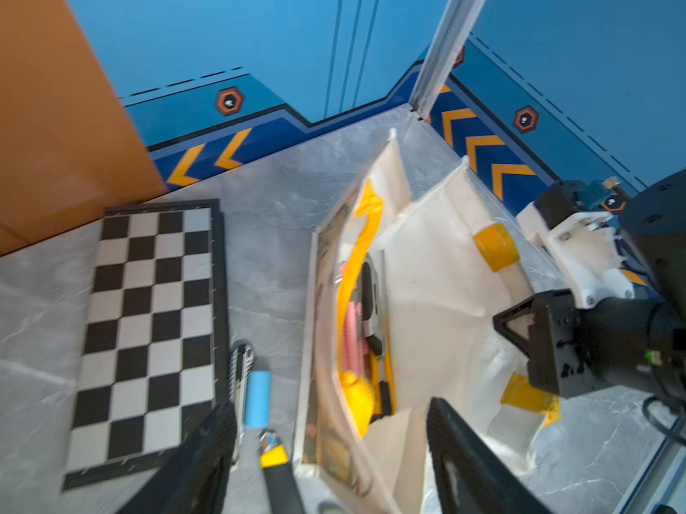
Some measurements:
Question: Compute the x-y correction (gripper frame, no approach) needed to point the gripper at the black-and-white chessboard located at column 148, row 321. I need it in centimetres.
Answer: To center the black-and-white chessboard located at column 148, row 321 on the tool axis, the gripper moves 23.1 cm left and 14.5 cm down.

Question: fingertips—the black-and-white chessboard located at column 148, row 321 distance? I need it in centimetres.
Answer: About 35.0 cm.

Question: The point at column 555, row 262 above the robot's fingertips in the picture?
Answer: Yes.

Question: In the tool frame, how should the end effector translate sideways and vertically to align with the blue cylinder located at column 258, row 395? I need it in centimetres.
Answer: To center the blue cylinder located at column 258, row 395 on the tool axis, the gripper moves 9.3 cm left and 21.6 cm down.

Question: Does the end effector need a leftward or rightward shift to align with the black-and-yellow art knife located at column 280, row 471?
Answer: Left, no doubt.

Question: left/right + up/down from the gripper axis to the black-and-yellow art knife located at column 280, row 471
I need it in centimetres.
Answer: Move the gripper 6.5 cm left and 28.2 cm down.

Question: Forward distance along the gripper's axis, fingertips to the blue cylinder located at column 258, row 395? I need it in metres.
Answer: 0.177 m or so.

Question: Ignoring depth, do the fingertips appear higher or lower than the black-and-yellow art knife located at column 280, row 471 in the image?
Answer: The fingertips are higher in the image.

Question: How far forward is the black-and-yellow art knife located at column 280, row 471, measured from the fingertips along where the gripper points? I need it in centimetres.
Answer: 13.1 cm along the approach axis.

